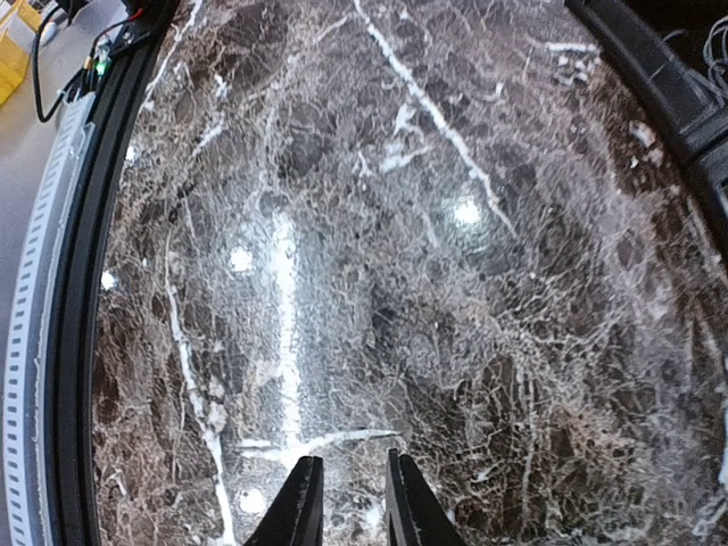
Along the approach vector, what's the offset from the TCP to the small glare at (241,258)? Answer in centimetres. Around 11.4 cm forward.
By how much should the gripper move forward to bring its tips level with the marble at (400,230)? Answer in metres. I'd say 0.103 m.
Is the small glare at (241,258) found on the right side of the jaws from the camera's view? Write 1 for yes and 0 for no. 0
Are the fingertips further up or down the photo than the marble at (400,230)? The fingertips are further down in the photo.
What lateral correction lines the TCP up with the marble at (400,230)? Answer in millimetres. Roughly 21 mm right.
